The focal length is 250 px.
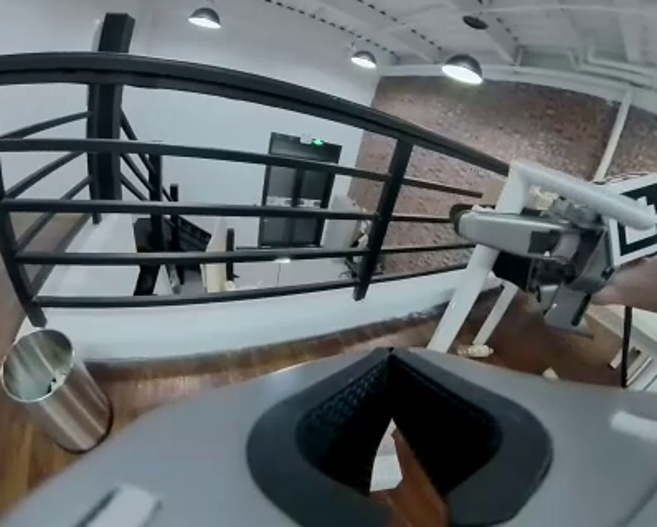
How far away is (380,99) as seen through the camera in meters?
5.565

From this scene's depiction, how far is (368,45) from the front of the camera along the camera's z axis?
4672 mm

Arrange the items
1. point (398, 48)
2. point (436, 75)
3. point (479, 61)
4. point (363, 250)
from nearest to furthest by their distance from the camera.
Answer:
point (363, 250), point (479, 61), point (436, 75), point (398, 48)

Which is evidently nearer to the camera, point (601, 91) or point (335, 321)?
point (335, 321)

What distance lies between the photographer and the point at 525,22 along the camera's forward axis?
163.0 centimetres

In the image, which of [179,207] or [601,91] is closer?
[179,207]

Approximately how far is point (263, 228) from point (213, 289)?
329.9 cm

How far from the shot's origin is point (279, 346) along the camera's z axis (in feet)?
3.677

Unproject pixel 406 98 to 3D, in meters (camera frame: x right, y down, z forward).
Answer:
(1.656, -3.756, 4.706)

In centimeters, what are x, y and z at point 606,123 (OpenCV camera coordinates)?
(329.6, -163.9, 153.1)

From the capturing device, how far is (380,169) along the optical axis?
577.4cm

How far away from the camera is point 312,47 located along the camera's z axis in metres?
4.435

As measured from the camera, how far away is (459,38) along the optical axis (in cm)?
293.4

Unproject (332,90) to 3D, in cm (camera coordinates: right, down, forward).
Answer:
(-6.1, -417.1, 523.2)

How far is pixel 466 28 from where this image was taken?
2515 mm

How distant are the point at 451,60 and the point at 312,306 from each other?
3076 millimetres

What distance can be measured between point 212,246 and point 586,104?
18.753 ft

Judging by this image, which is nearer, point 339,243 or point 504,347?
point 504,347

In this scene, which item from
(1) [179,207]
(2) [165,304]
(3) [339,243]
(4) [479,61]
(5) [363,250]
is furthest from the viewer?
(3) [339,243]

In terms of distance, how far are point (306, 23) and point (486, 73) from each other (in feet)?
13.094

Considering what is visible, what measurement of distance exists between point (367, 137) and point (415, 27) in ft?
10.398

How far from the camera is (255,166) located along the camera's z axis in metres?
5.754

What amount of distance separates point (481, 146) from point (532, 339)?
3.396 m
